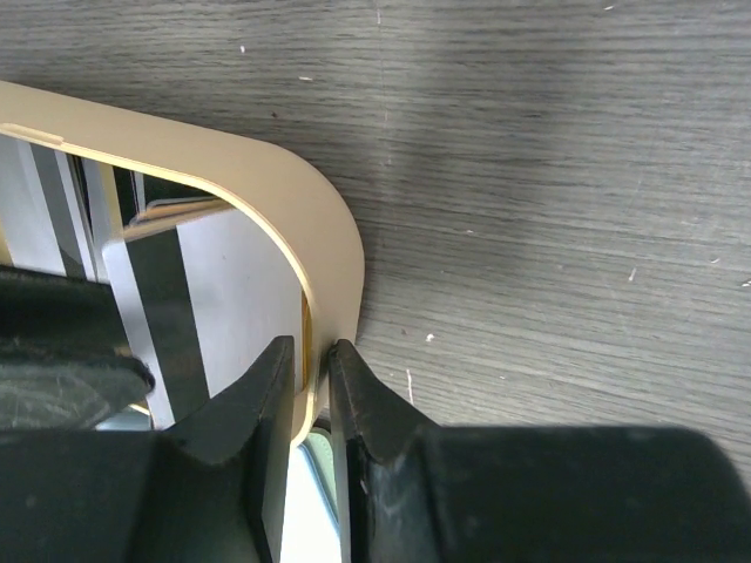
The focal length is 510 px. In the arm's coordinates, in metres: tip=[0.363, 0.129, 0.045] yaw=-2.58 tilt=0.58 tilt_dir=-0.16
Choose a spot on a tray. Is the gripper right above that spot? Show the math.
Tray: pixel (326, 223)
Spot straight below the gripper: (352, 297)
Offset right in the picture ≈ 0.001 m
Offset up in the picture ≈ 0.036 m
Picture right, in the arm's axes = (cos(yaw), sin(yaw)) = (cos(-2.58), sin(-2.58)) = (-0.846, -0.533)
Picture up, in the arm's axes = (-sin(yaw), cos(yaw)) = (0.533, -0.846)
Move = offset right · picture right + offset up · picture up = 0.001 · (-0.846, -0.533) + 0.036 · (0.533, -0.846) = (0.018, -0.031) m
New position = tip + move = (0.363, 0.129) + (0.018, -0.031) = (0.381, 0.098) m
Length of the move = √(0.018² + (-0.031)²) = 0.036 m
Lined up (within 0.02 m)? 0.036 ≥ 0.02, so no
